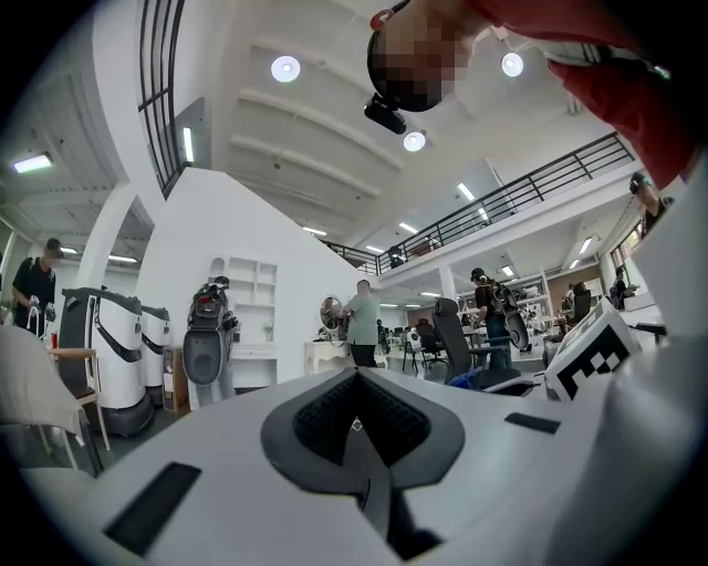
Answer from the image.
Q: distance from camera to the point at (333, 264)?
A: Close to 324.8 cm.
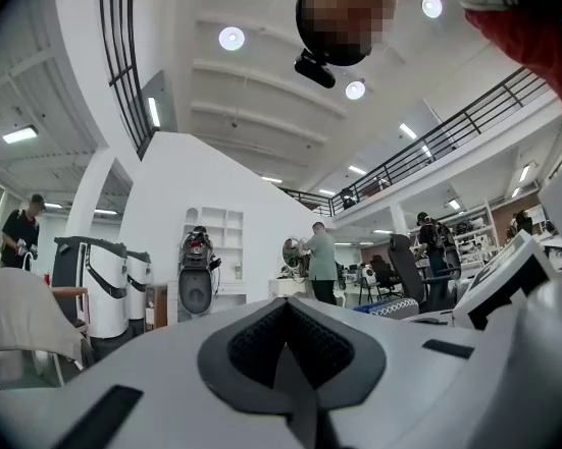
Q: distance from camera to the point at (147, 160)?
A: Close to 230.6 cm.
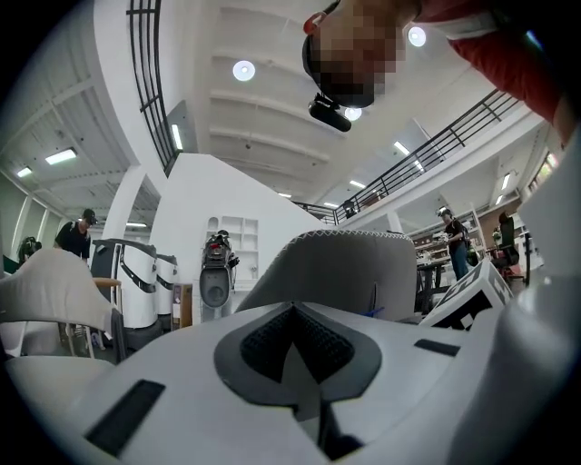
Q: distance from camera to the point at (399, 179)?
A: Close to 361.9 cm.
